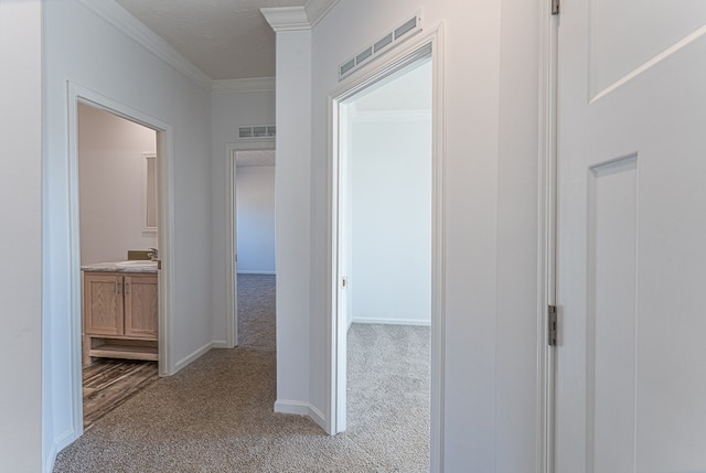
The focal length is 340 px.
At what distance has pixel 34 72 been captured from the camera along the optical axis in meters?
1.04

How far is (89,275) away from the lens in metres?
3.36

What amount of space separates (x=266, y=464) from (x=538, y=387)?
5.47ft

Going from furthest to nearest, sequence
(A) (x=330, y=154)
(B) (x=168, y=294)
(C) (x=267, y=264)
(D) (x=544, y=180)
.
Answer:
(C) (x=267, y=264), (B) (x=168, y=294), (A) (x=330, y=154), (D) (x=544, y=180)

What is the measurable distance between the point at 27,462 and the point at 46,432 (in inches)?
47.3

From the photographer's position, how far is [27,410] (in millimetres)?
1046

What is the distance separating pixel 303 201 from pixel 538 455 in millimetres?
1955

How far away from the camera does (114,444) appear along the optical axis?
7.00 ft

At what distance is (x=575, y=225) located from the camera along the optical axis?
2.75ft

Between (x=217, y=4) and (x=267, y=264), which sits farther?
(x=267, y=264)

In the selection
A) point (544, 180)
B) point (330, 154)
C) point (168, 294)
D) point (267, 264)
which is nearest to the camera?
point (544, 180)

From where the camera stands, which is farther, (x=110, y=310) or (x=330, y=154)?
(x=110, y=310)

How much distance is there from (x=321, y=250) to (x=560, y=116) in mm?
1688

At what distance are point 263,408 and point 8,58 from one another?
2.40 meters

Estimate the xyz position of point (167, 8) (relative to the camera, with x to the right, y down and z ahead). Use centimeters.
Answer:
(-136, -167, 250)

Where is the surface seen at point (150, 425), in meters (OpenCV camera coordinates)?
(-1.40, 1.30, 2.35)

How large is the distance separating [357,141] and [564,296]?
4335 millimetres

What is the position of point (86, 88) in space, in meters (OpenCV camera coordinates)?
(-1.79, -0.99, 2.29)

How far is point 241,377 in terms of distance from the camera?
122 inches

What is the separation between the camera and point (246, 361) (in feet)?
11.5

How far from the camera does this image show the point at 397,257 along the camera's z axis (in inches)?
191

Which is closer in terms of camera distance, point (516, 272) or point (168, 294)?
point (516, 272)

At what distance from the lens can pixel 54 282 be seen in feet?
6.76
